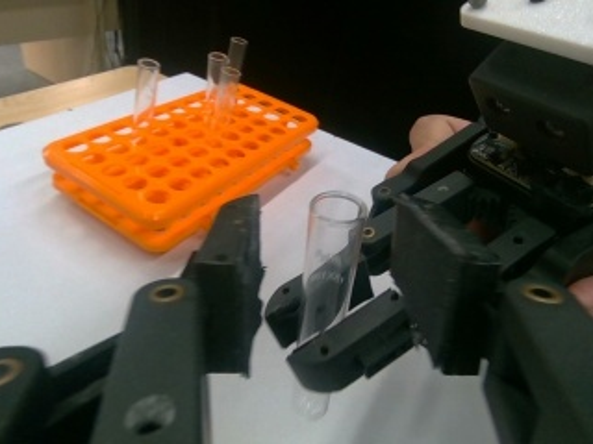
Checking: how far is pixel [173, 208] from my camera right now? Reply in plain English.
The depth is 27.6 centimetres.
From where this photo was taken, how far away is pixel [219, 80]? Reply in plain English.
About 33.9 centimetres from the camera.
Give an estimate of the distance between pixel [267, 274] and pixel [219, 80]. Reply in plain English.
Roughly 16.9 centimetres in a straight line.
